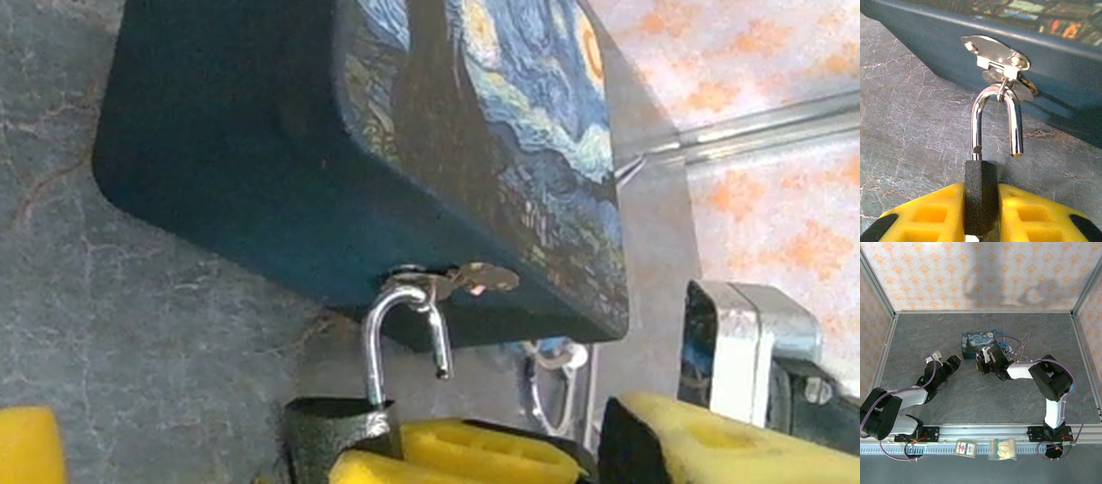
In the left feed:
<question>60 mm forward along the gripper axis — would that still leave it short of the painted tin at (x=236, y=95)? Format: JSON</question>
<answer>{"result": true}</answer>
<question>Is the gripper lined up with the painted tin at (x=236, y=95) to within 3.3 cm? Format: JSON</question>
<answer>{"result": true}</answer>
